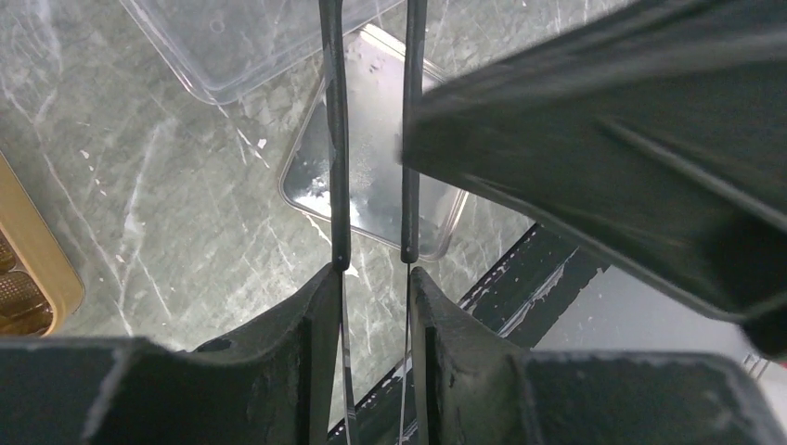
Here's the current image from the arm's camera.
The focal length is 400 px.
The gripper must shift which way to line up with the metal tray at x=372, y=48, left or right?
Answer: left
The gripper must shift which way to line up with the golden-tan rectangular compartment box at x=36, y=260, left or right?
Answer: left
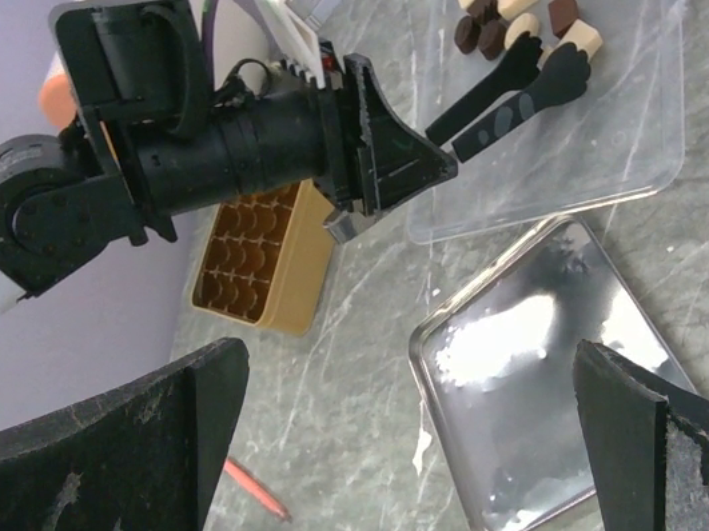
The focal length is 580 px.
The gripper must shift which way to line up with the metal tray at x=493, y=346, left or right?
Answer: right
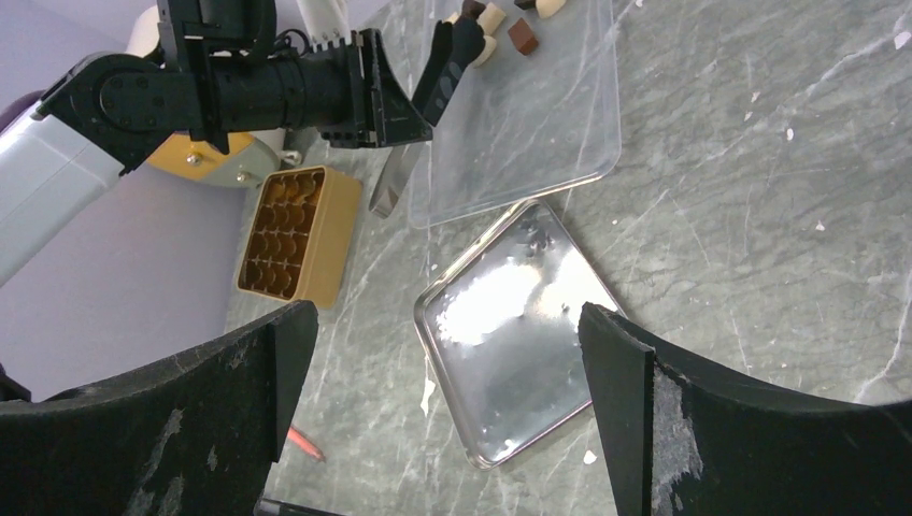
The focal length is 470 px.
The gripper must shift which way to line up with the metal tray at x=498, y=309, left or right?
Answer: right
